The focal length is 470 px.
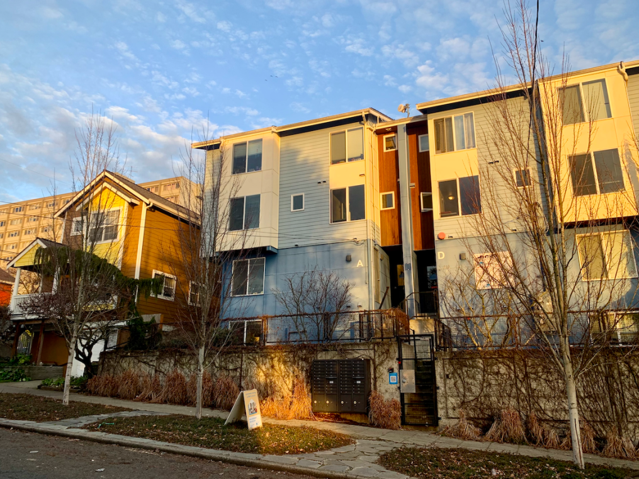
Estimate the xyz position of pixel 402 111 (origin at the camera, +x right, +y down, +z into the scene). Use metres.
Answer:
(3.91, -6.04, 22.23)

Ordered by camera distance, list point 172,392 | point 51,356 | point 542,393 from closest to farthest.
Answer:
1. point 542,393
2. point 172,392
3. point 51,356

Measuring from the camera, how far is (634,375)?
1030cm

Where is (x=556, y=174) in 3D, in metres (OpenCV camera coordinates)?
(4.15, -1.15, 8.26)

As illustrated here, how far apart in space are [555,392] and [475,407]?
1824 millimetres

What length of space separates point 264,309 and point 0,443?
11.5 meters

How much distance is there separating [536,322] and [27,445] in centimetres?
935

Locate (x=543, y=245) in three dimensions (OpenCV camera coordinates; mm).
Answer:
(3835, 97, 8078)

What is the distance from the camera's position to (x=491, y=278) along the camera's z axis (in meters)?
9.40

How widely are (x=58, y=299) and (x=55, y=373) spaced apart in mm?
7685

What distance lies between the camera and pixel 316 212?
2025 cm

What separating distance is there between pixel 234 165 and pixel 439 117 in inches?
367

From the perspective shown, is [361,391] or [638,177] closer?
[361,391]

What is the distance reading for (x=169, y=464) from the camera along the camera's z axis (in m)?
7.84

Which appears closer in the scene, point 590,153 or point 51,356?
point 590,153

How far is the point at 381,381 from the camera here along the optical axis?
12.7m

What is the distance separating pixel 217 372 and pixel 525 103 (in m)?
14.0

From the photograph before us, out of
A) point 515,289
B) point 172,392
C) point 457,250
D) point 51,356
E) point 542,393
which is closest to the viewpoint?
point 515,289

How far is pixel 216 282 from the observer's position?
42.2 ft

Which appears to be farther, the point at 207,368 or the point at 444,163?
the point at 444,163

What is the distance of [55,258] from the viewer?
51.7 feet

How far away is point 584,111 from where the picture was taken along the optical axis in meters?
16.9

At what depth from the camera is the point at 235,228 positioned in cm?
2076
